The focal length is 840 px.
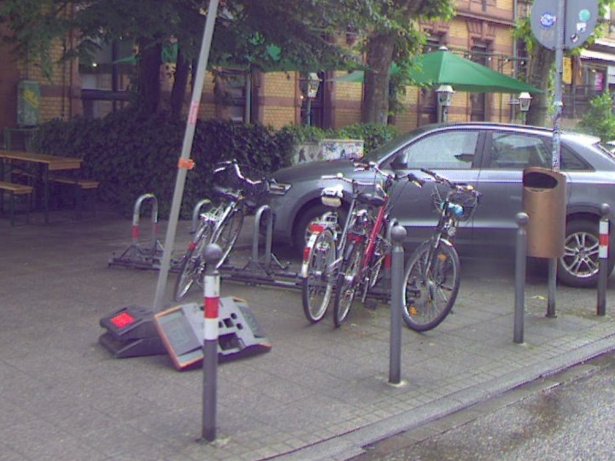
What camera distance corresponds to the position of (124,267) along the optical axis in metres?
7.84

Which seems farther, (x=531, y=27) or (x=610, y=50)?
(x=610, y=50)

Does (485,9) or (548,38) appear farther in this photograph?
(485,9)

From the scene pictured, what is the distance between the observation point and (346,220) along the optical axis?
623 centimetres

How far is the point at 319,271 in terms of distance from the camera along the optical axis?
6.40m

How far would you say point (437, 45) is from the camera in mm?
19265

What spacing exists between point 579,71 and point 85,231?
26971 mm

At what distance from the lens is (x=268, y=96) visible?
18.2 metres

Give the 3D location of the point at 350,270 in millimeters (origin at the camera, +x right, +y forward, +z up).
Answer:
(313, 6356, -274)

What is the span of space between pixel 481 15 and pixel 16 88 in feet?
49.0

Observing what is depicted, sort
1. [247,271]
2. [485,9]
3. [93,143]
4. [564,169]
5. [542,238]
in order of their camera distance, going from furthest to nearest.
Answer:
[485,9] → [93,143] → [564,169] → [247,271] → [542,238]

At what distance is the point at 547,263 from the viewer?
24.1 ft

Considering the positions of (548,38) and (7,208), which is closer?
(548,38)

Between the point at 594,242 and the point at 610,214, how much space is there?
4.06 feet

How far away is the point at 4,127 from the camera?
13.6 m

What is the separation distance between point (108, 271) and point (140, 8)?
11.4ft

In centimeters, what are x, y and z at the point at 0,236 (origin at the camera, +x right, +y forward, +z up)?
(-337, 913, -6)

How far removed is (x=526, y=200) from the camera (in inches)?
272

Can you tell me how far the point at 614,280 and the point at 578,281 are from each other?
0.59 meters

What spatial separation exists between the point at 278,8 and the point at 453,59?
9156 mm

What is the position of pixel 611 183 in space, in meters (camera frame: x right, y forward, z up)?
(3.07, 8.68, 0.48)

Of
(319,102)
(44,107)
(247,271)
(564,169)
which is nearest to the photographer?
(247,271)

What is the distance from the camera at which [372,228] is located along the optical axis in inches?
252
